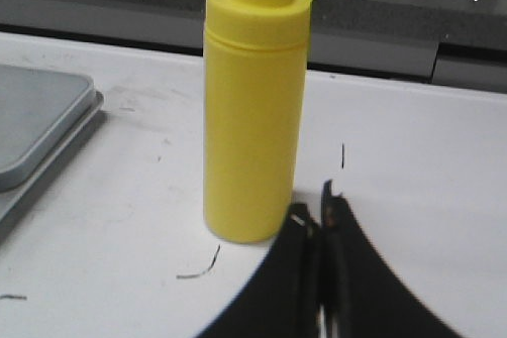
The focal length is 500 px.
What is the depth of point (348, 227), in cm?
9.7
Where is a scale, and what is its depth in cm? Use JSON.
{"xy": [40, 107], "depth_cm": 39.8}
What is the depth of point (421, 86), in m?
0.579
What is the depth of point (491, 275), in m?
0.341
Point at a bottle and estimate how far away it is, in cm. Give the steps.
Location: (258, 16)
Opposite edges: (204, 47), (305, 65)
Size in pixels = sqrt((305 - 204)^2 + (65 - 47)^2) = 103 px
Real size: about 5.9 cm
Distance from the camera = focal length * real size / size in pixels = 500 * 5.9 / 103 = 28.6 cm
